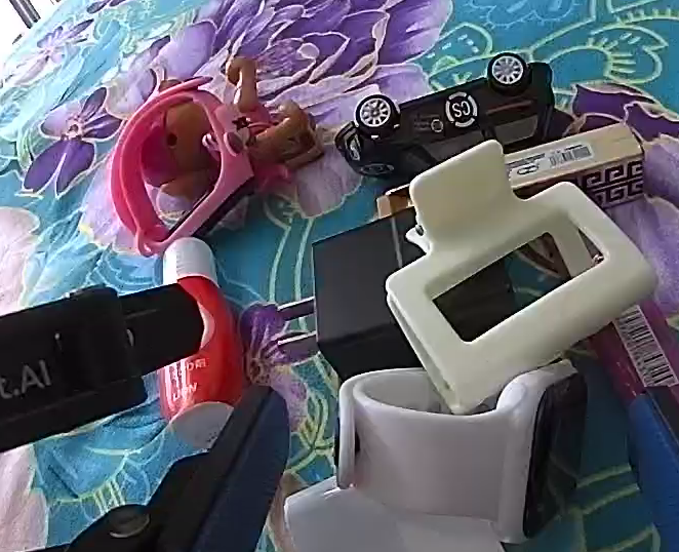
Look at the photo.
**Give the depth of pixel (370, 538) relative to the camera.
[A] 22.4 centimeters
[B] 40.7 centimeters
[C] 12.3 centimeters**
C

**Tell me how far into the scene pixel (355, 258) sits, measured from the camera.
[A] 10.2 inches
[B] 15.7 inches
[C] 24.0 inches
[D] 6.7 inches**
D

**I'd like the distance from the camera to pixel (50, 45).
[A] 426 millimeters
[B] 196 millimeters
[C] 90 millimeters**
A

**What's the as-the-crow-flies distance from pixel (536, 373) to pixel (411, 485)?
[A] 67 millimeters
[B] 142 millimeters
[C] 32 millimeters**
C

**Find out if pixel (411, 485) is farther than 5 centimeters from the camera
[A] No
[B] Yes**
B

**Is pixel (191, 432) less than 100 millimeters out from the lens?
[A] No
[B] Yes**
A

